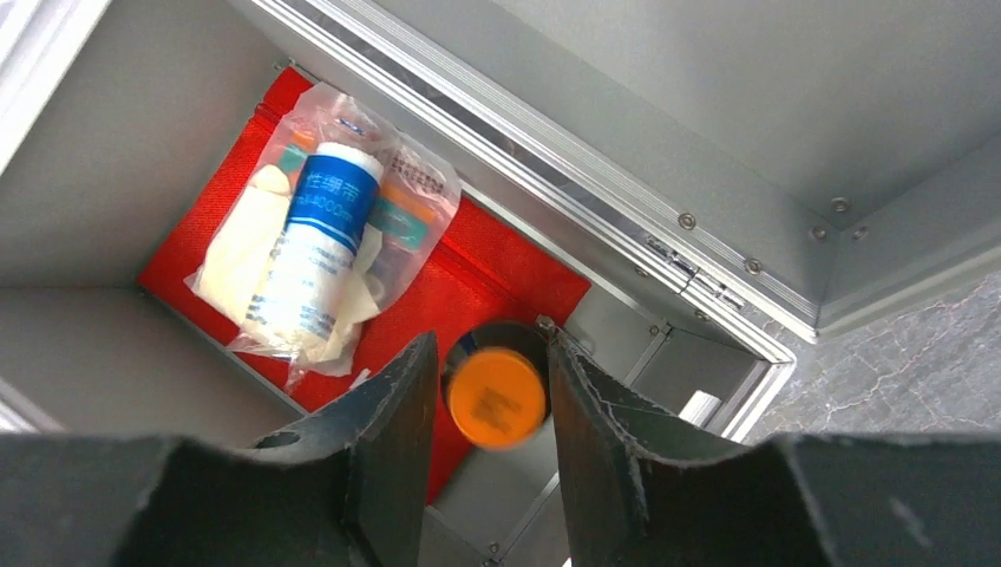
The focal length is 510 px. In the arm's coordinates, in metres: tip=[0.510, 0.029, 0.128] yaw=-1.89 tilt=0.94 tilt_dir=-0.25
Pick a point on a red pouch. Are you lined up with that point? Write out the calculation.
Red pouch: at (491, 278)
Where the gripper would land if it went straight down: (508, 333)
Error right in the image ≈ -0.011 m
Error up in the image ≈ 0.025 m
Image right, in the arm's axes = (cos(yaw), sin(yaw)) = (cos(-1.89), sin(-1.89)) = (-0.314, -0.949)
Image up, in the arm's axes = (-sin(yaw), cos(yaw)) = (0.949, -0.314)
Move = error right × image right + error up × image up = -0.011 × (-0.314, -0.949) + 0.025 × (0.949, -0.314) = (0.027, 0.003) m
New position = tip + move = (0.510, 0.029) + (0.027, 0.003) = (0.537, 0.032) m
Distance to move = √(0.027² + 0.003²) = 0.027 m
Lined up (within 0.02 m)? 0.027 ≥ 0.02, so no
